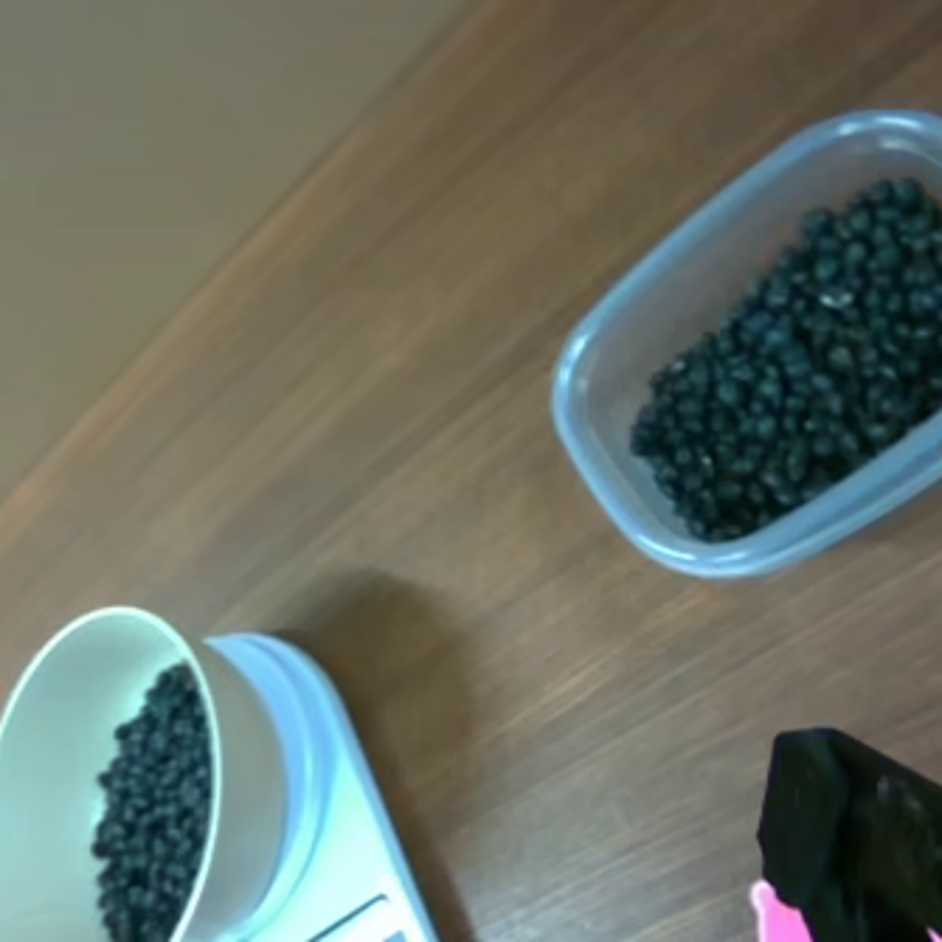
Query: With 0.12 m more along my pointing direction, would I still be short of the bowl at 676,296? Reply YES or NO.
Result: YES
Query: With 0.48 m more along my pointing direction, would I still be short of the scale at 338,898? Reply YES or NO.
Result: NO
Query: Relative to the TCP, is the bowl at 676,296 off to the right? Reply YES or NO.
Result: YES
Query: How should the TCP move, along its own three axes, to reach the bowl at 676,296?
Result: right by 0.120 m, down by 0.023 m and forward by 0.260 m
